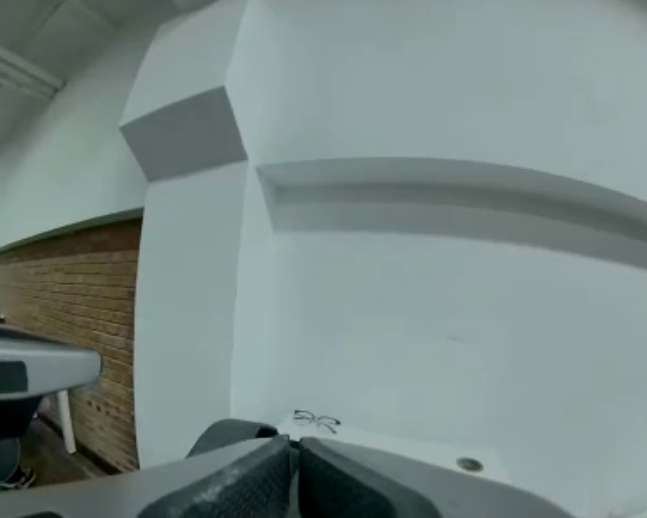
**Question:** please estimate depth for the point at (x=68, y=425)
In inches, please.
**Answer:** Maybe 36.5in.

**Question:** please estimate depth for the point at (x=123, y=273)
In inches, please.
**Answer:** Maybe 40.0in.

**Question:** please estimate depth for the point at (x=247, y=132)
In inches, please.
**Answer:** Maybe 27.1in.

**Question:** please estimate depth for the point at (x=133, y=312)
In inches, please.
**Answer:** Maybe 38.1in.

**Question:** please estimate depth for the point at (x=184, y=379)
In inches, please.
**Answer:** Maybe 25.5in.

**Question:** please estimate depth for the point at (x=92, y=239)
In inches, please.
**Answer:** Maybe 43.7in.

